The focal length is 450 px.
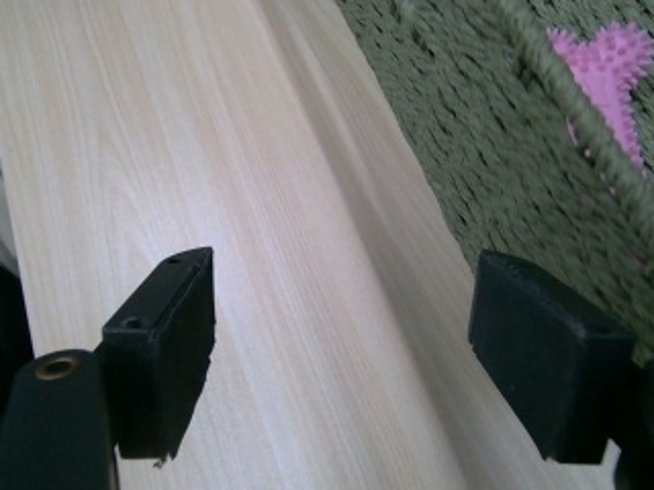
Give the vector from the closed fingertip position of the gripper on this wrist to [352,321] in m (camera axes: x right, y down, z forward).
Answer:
(0.010, 0.030, 0.103)

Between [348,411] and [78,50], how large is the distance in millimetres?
287

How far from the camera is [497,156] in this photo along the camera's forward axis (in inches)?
5.88

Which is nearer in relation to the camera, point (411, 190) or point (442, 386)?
point (442, 386)

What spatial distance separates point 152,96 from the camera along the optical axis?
10.59 inches

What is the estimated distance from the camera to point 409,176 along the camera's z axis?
23.2cm

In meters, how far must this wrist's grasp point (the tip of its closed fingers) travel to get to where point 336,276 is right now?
0.110

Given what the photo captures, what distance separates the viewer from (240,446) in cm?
20.4

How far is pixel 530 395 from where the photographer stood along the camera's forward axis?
0.265 feet

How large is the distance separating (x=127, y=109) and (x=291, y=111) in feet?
0.344

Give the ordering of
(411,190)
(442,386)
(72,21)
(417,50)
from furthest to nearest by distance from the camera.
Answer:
(72,21) > (411,190) > (442,386) > (417,50)

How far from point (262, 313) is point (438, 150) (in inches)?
4.48

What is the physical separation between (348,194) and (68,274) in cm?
16.2

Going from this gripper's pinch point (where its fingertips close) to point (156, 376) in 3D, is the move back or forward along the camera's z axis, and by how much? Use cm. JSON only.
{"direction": "back", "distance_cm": 4.6}

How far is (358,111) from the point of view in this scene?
24.7 cm

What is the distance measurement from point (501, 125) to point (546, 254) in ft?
0.135

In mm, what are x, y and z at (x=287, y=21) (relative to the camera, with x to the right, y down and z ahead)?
(-25, -138, 272)

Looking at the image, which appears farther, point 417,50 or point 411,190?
point 411,190

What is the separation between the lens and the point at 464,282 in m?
0.214

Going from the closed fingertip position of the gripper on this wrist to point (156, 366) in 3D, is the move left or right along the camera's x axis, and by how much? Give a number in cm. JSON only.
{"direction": "left", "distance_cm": 2.8}

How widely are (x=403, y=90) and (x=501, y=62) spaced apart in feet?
0.312

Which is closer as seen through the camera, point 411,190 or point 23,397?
point 23,397

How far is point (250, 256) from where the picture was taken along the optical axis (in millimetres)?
231

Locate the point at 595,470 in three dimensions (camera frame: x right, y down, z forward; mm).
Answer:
(109, 92, 187)

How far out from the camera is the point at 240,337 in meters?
0.219

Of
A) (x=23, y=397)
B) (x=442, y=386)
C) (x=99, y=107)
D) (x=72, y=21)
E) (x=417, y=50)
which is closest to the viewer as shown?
(x=23, y=397)

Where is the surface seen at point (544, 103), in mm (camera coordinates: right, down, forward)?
(54, -35, 113)
